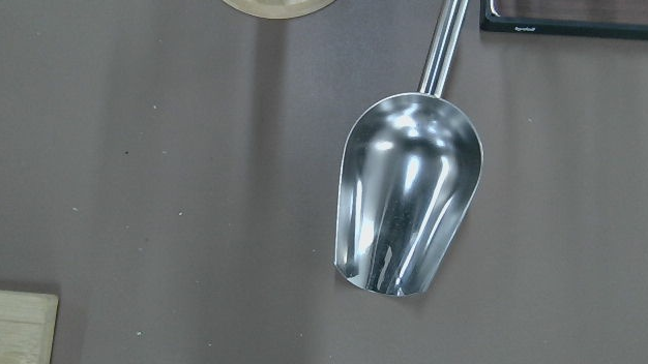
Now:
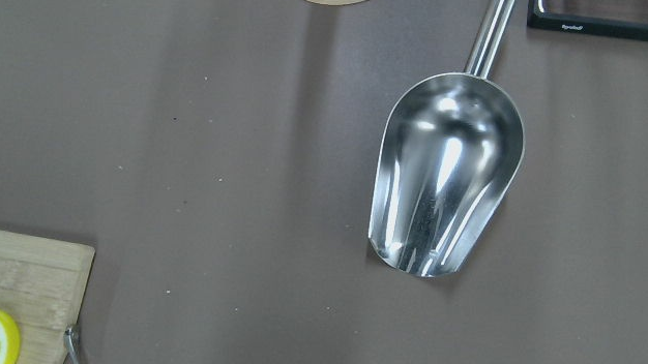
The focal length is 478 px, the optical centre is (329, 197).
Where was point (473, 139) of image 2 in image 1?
[432, 155]
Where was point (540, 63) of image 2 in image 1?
[495, 67]
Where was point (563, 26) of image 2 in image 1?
[516, 28]
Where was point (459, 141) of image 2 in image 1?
[418, 158]
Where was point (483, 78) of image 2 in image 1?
[438, 95]
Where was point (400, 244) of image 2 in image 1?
[367, 265]
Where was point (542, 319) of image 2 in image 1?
[511, 326]
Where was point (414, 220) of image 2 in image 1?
[379, 240]
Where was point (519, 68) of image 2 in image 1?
[474, 74]
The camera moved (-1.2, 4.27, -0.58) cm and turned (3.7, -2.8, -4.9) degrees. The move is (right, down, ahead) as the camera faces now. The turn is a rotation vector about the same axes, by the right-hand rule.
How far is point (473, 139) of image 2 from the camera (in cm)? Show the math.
In image 1: (432, 155)
Lens distortion: small
Without the rotation = (432, 155) rotated by (-3.7, 2.8, 4.9) degrees = (458, 196)
Shift in y = 196 − 139 = 57 px
Pixels from centre = 196 − 197 = -1 px
Depth = (focal length × move down − pixels from centre × move ahead) / shift = (478 × 4.27 − (-1) × (-0.58)) / 57 = (2041.06 − 0.58) / 57 = 2040.48 / 57 = 35.8 cm
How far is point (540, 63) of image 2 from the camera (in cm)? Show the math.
In image 1: (495, 67)
Lens distortion: small
Without the rotation = (495, 67) rotated by (-3.7, 2.8, 4.9) degrees = (528, 113)
Shift in y = 113 − 63 = 50 px
Pixels from centre = 113 − 197 = -84 px
Depth = (focal length × move down − pixels from centre × move ahead) / shift = (478 × 4.27 − (-84) × (-0.58)) / 50 = (2041.06 − 48.72) / 50 = 1992.34 / 50 = 39.8 cm
